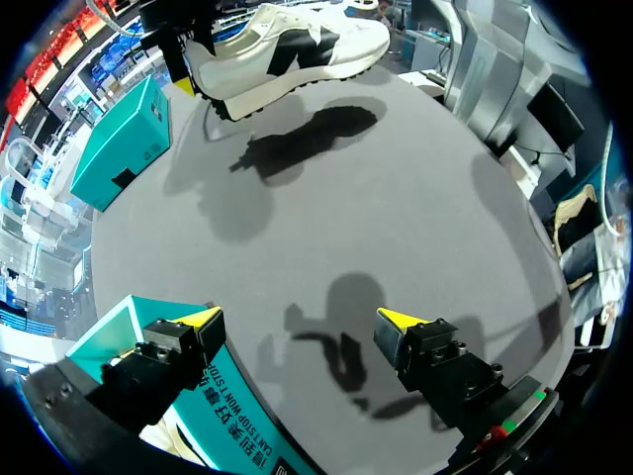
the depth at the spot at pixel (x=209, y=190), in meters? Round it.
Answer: About 0.33 m.
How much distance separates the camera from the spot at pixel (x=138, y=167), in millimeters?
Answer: About 372 mm.
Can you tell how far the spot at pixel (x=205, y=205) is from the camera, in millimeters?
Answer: About 322 mm.
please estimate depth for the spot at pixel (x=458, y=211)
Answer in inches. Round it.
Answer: About 11 in.
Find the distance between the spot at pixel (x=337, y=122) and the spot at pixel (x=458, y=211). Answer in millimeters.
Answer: About 266 mm.
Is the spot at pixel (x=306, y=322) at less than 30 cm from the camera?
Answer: Yes.
